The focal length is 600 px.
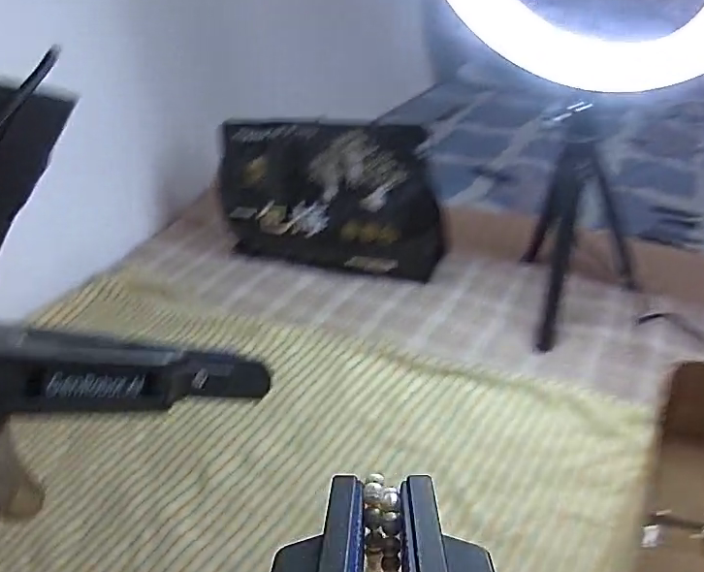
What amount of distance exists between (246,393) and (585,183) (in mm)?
344

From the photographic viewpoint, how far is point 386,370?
0.470 meters

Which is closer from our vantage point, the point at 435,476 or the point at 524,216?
the point at 435,476

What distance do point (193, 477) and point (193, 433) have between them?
44 mm

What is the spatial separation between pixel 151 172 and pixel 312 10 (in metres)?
0.398

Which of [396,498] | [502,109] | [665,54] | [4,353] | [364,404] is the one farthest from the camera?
[502,109]

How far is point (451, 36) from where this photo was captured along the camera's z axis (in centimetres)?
119.5

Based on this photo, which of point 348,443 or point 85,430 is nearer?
point 348,443

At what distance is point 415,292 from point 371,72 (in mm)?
660

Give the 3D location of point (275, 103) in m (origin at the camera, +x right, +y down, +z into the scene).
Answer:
(-0.117, -0.279, 0.878)

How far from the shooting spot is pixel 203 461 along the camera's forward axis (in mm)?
409

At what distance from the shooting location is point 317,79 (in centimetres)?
94.7

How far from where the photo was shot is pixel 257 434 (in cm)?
42.7

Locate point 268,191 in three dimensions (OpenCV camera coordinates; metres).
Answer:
(-0.087, -0.098, 0.611)

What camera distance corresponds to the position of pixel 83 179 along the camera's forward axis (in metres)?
0.626

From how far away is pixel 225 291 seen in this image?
0.599m

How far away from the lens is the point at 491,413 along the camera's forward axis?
0.416 meters

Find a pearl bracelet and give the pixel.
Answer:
(384, 520)
